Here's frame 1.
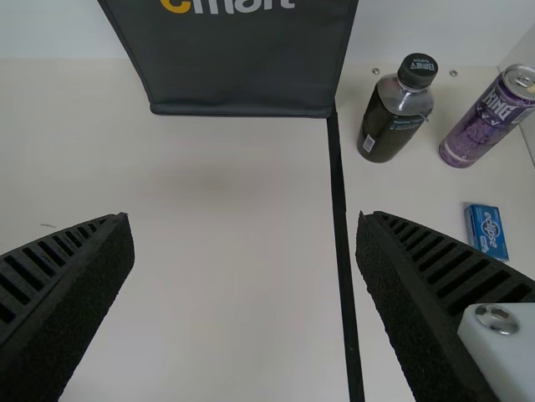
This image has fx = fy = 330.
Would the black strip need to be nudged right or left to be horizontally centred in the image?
left
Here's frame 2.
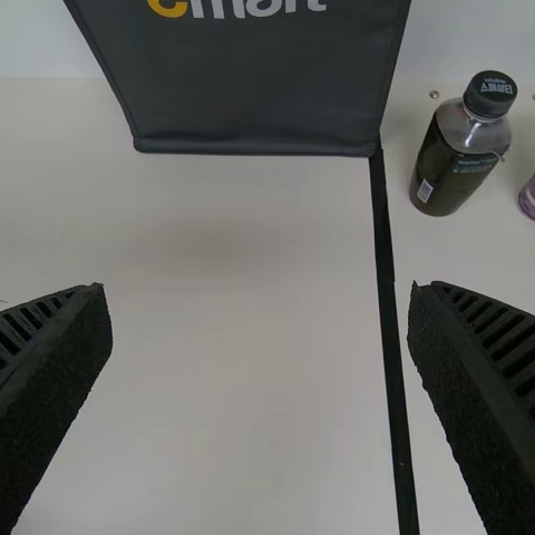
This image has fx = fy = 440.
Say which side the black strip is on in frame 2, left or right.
right
